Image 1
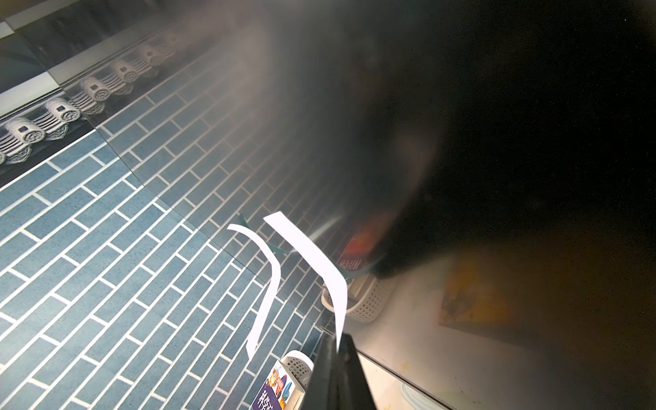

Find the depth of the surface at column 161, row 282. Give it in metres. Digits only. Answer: 0.580
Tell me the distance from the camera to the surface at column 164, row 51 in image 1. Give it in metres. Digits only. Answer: 0.080
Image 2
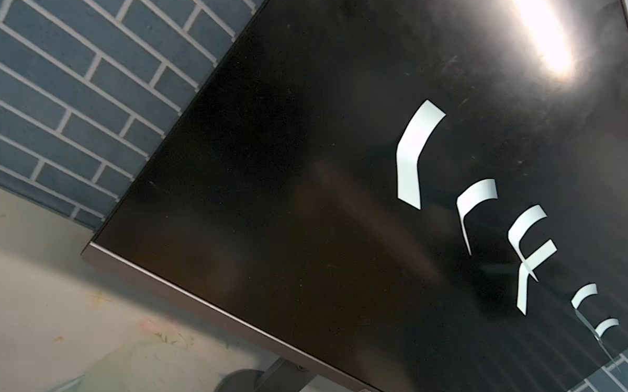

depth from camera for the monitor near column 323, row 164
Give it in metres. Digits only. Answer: 0.246
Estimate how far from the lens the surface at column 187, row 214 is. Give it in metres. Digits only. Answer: 0.242
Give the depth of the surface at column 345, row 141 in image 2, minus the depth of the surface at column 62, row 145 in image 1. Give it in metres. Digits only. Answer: -0.290
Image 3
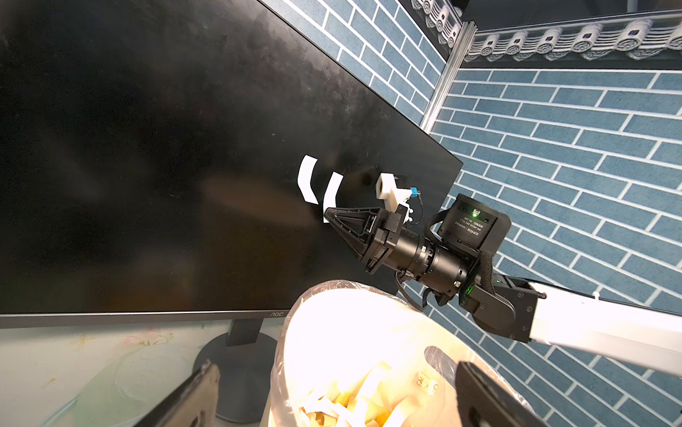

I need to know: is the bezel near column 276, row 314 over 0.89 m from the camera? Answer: no
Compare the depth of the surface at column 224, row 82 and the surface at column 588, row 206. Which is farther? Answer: surface at column 588, row 206
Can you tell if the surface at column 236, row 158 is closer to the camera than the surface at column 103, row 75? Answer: no
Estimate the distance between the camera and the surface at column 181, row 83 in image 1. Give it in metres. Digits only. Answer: 0.088
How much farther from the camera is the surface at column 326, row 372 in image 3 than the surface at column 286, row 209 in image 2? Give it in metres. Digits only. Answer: 0.069
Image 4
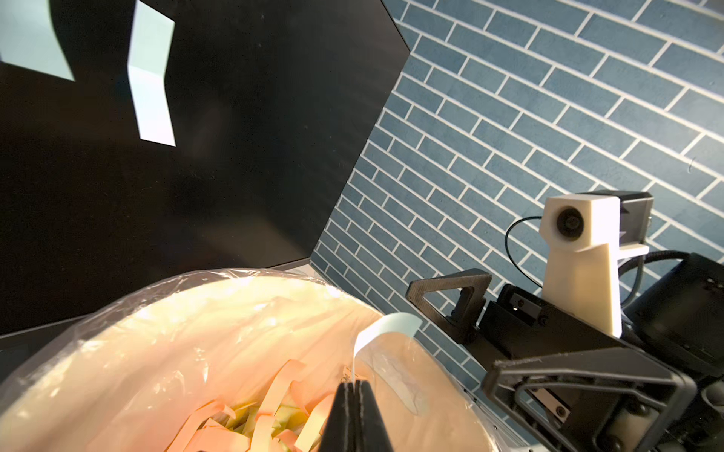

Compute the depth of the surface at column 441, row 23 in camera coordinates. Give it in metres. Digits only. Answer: 0.548
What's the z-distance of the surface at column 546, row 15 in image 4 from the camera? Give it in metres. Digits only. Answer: 0.468
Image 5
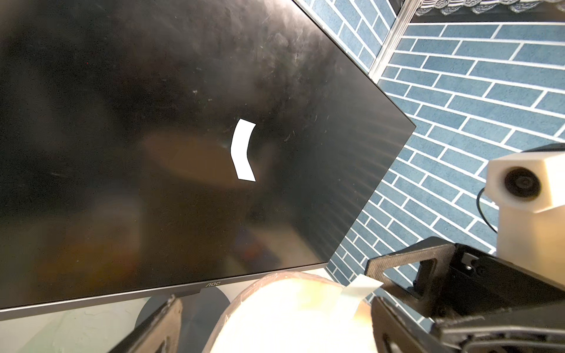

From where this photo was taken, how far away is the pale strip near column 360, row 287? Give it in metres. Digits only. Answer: 0.146
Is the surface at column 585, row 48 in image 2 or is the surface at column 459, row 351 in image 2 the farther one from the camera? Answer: surface at column 459, row 351 in image 2
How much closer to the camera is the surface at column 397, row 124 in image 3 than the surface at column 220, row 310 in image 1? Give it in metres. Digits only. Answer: 0.251
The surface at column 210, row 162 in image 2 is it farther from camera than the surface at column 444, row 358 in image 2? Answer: no
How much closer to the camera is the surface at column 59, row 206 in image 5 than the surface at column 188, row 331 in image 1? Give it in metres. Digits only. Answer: 0.422
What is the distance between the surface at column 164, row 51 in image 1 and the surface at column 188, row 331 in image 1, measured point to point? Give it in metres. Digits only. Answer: 0.688
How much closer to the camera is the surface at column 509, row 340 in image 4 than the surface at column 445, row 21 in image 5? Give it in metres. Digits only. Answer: 0.357
